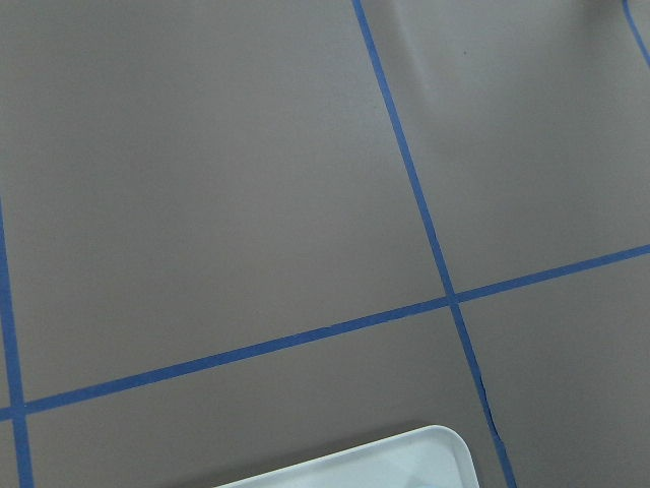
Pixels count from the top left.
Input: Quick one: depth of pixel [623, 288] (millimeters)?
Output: 532mm
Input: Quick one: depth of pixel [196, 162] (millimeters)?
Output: 469mm
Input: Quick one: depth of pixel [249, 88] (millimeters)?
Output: 503mm
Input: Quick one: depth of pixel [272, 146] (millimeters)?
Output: 491mm
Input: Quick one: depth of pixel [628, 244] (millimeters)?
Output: 549mm
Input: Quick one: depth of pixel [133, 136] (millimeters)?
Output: 463mm
